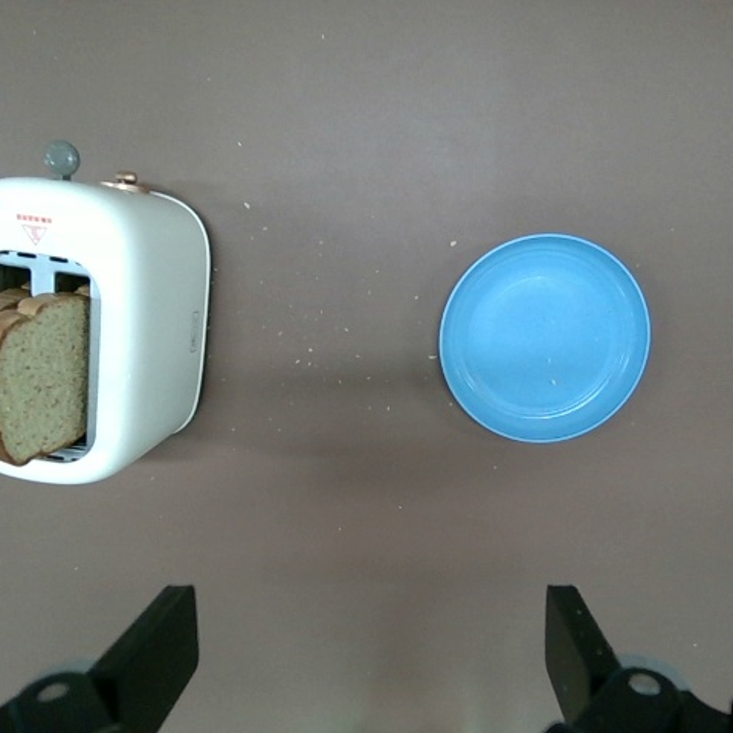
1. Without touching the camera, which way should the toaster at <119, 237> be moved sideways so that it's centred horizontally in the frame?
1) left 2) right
2)
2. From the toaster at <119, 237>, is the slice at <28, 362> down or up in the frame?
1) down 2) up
1)
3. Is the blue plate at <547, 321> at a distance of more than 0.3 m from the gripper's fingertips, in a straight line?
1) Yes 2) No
1)
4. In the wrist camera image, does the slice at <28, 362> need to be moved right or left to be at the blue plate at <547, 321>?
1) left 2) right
2)
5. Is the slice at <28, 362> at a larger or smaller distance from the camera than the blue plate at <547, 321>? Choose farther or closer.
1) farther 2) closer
2)
